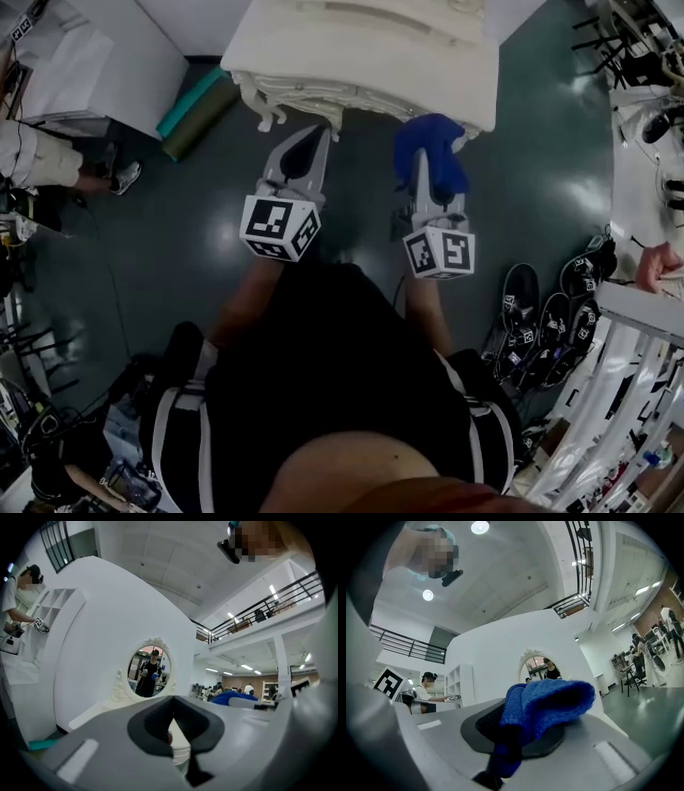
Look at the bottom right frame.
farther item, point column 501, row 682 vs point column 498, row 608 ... point column 498, row 608
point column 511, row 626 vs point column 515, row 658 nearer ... point column 515, row 658
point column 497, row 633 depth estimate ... 1.35 meters
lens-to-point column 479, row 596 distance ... 3.35 meters
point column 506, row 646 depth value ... 1.15 meters
